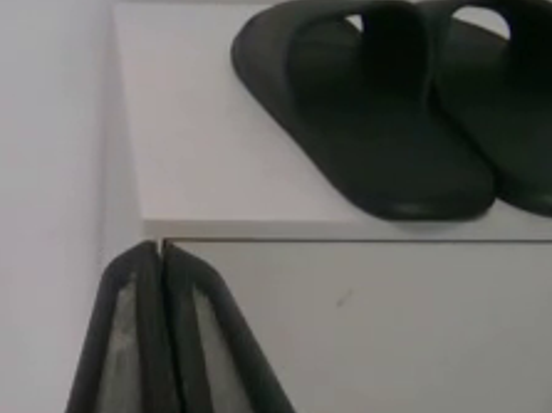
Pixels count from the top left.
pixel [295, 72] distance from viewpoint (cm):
41.1
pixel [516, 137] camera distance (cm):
39.4
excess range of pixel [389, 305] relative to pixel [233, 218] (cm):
4.8
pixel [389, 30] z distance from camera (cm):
42.7
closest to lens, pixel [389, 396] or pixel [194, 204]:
pixel [194, 204]
